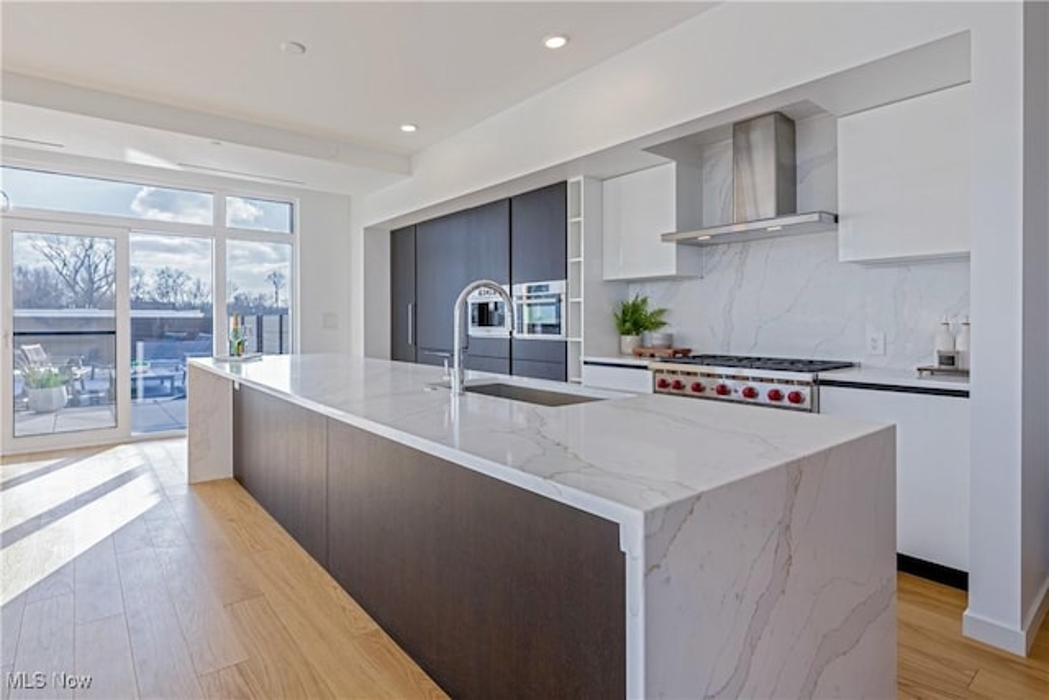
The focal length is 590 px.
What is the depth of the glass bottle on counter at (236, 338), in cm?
421.1
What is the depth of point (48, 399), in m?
5.05
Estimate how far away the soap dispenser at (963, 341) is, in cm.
276.6
